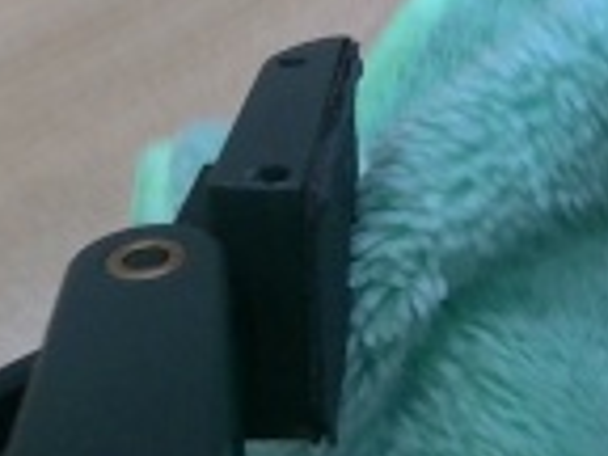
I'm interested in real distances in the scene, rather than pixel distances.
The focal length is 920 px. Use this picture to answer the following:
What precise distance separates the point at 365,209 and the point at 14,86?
0.078 metres

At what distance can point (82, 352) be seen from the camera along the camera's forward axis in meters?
0.068

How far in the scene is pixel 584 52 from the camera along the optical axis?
104 mm

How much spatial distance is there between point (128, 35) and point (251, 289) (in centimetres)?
9.1

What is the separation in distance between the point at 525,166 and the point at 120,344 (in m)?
0.053

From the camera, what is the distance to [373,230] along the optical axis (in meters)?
0.103

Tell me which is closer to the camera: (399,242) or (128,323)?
(128,323)

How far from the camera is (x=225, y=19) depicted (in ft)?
0.533

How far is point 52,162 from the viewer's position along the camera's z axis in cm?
15.1

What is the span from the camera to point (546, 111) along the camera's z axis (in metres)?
0.102

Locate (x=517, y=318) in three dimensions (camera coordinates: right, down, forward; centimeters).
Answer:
(2.5, 1.1, 10.7)

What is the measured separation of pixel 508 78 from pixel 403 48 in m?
0.057

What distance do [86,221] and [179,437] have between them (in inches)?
3.62

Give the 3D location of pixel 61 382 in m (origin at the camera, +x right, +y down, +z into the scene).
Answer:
(-0.016, 0.010, 0.066)

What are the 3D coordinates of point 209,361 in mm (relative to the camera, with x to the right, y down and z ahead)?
(-6, 9, 66)

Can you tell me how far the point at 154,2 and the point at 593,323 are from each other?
0.096m

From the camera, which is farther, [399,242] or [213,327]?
[399,242]

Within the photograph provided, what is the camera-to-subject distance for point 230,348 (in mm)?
68

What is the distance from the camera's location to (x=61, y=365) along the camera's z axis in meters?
0.067

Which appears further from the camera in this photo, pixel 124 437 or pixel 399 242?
pixel 399 242

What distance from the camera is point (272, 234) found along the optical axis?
80mm
